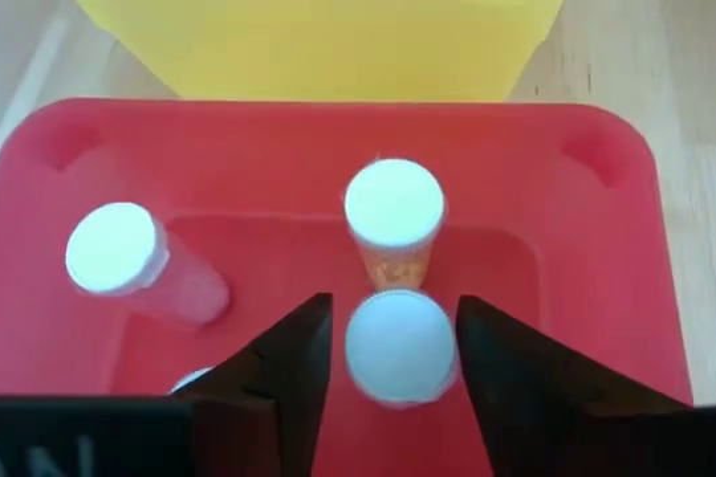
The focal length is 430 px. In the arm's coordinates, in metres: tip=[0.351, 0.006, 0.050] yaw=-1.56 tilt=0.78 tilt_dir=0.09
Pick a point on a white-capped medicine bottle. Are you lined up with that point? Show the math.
White-capped medicine bottle: pixel (393, 347)
Where the gripper would land if lowered vertically: (397, 317)
Gap right in the picture ≈ -0.001 m
Gap up in the picture ≈ -0.010 m
Picture right, in the arm's axes = (cos(yaw), sin(yaw)) = (cos(-1.56), sin(-1.56)) = (0.011, -1.000)
Picture up, in the arm's axes = (-sin(yaw), cos(yaw)) = (1.000, 0.011)
Move = gap right × picture right + gap up × picture up = -0.001 × (0.011, -1.000) + (-0.010) × (1.000, 0.011) = (-0.010, 0.001) m
Target = tip + move = (0.351, 0.006) + (-0.010, 0.001) = (0.341, 0.007) m
Distance to move = √((-0.010)² + 0.001²) = 0.010 m
Lined up (within 0.02 m)? 0.010 < 0.02, so yes
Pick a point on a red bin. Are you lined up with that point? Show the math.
Red bin: pixel (593, 252)
Where the gripper would land if lowered vertically: (397, 317)
Gap right in the picture ≈ 0.061 m
Gap up in the picture ≈ 0.023 m
Picture right, in the arm's axes = (cos(yaw), sin(yaw)) = (cos(-1.56), sin(-1.56)) = (0.011, -1.000)
Picture up, in the arm's axes = (-sin(yaw), cos(yaw)) = (1.000, 0.011)
Move = gap right × picture right + gap up × picture up = 0.061 × (0.011, -1.000) + 0.023 × (1.000, 0.011) = (0.024, -0.061) m
Target = tip + move = (0.351, 0.006) + (0.024, -0.061) = (0.375, -0.055) m
Distance to move = √(0.024² + (-0.061)²) = 0.066 m
Lined up (within 0.02 m)? 0.066 ≥ 0.02, so no
